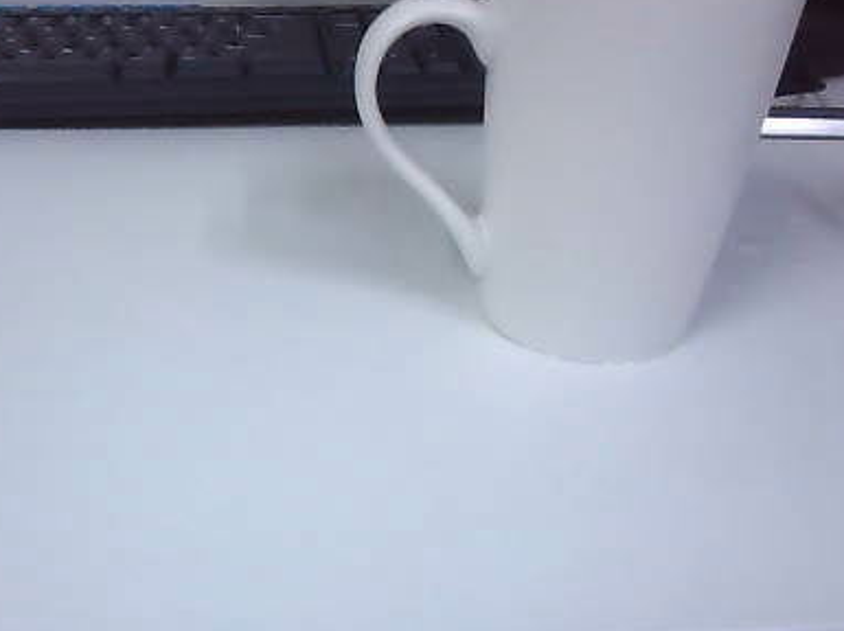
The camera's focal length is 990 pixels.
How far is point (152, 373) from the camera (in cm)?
30.2
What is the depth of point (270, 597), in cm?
22.9
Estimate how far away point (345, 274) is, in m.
0.356
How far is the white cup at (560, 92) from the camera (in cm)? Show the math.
True span: about 11.2 cm
Edge pixels: (368, 28), (753, 156)
Span in the image = sqrt((753 - 368)^2 + (156 - 28)^2) = 406 px
Distance from the camera = focal length * true span / span in the image = 990 * 11.2 / 406 = 27.3 cm
